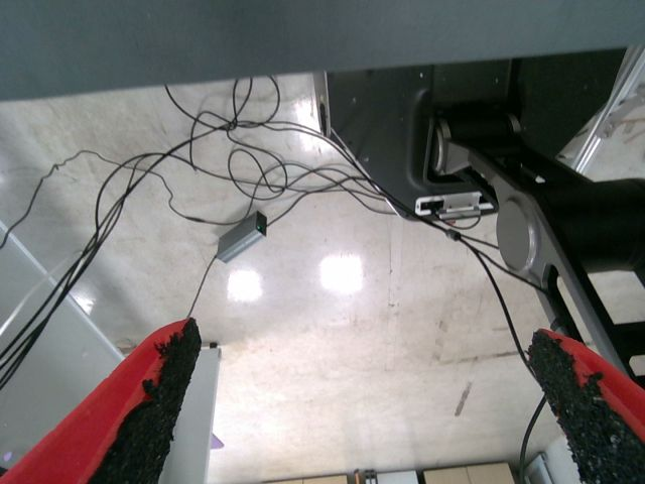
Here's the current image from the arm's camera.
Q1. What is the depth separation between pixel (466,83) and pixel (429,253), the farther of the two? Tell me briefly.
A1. Approximately 79.7 cm.

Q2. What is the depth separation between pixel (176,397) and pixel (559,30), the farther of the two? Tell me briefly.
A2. Approximately 9.8 cm.

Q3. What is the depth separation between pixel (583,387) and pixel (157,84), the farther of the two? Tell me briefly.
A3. Approximately 10.5 cm.

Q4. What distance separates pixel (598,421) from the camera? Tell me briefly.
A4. About 7.4 cm.

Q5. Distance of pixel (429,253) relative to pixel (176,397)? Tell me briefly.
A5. Looks like 161.5 cm.

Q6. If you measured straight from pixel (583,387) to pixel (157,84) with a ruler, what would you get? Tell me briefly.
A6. roughly 20.0 cm

